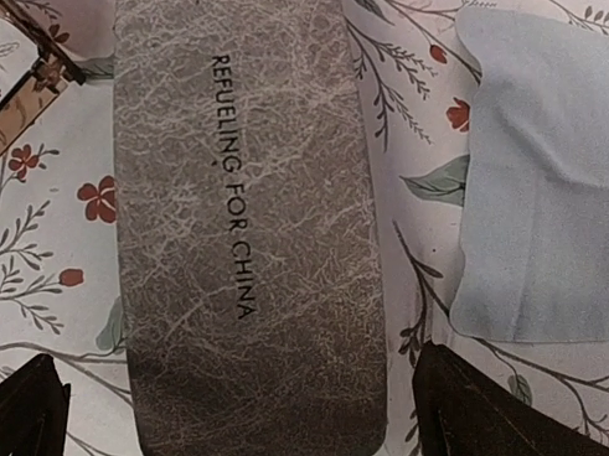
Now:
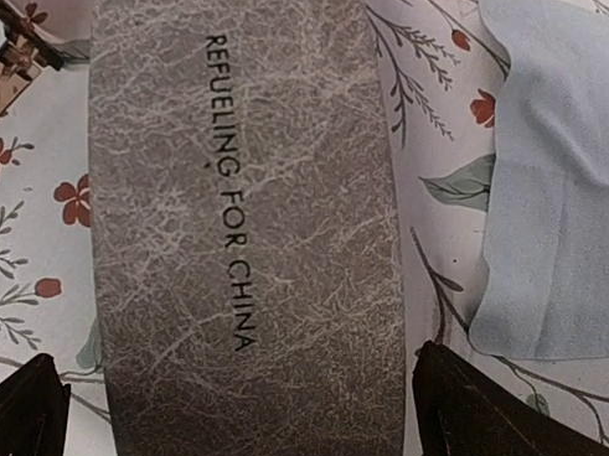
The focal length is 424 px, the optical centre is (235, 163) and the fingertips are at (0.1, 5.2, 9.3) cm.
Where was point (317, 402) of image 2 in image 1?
[309, 364]
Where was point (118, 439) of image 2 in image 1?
[136, 401]
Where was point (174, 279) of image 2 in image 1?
[186, 258]
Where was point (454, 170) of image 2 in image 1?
[432, 170]
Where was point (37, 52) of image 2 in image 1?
[65, 69]
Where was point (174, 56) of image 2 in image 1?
[185, 73]
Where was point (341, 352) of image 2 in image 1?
[328, 320]
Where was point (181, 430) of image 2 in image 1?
[192, 391]
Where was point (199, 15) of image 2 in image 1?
[206, 38]
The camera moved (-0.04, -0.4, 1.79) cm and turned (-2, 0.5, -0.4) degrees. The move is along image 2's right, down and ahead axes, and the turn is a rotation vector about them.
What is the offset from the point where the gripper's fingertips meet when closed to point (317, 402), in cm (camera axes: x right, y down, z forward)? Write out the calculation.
Match in image 1: (309, 364)
Lens distortion: too large to triangulate
Estimated depth: about 7.6 cm
Right of the camera: about 1.7 cm
Down from the camera: about 4.9 cm
From the fingertips = (right, down, depth) - fingertips = (1.7, 4.9, 7.6) - (0.1, 5.2, 9.3) = (1.6, -0.3, -1.7) cm
Between the fingers? maybe
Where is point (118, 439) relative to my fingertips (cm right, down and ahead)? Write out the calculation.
Match in image 1: (136, 401)
Lens distortion: too large to triangulate
Estimated depth: about 7.8 cm
Right of the camera: about -2.6 cm
Down from the camera: about 6.1 cm
From the fingertips = (right, down, depth) - fingertips = (-2.6, 6.1, 7.8) - (0.1, 5.2, 9.3) = (-2.7, 0.9, -1.5) cm
Between the fingers? maybe
